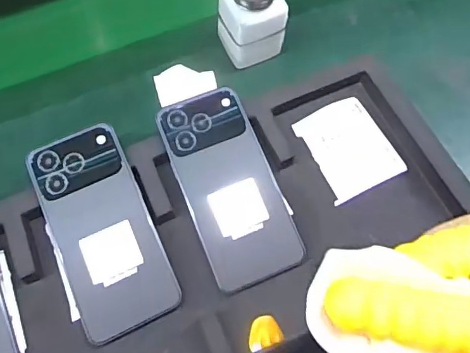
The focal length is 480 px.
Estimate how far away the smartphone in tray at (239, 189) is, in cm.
40.6
